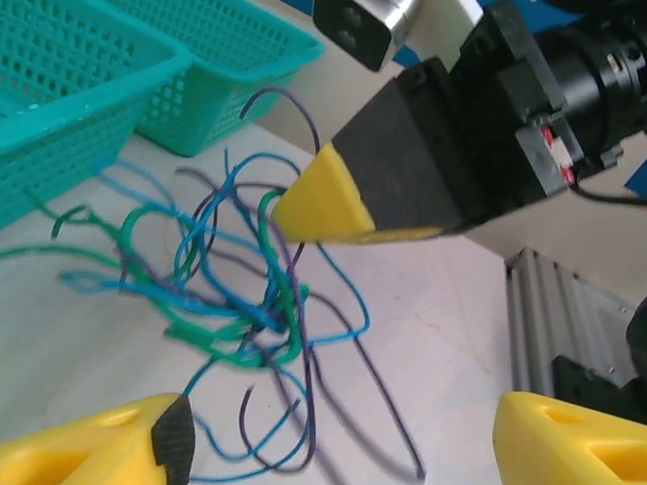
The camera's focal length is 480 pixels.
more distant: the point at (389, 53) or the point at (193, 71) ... point at (193, 71)
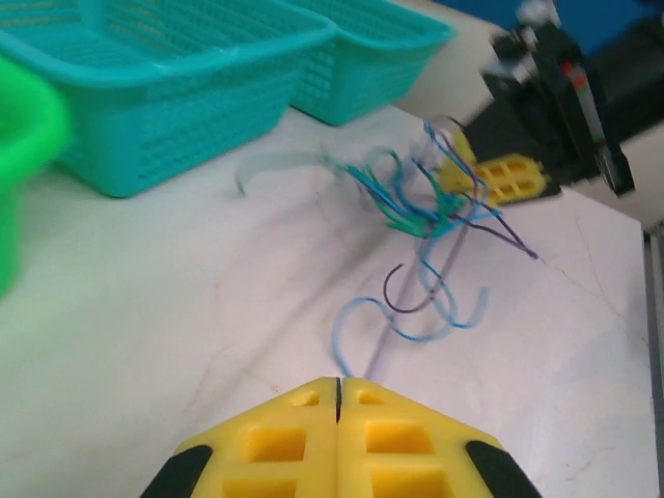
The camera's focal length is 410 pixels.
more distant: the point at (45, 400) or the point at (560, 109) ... point at (560, 109)
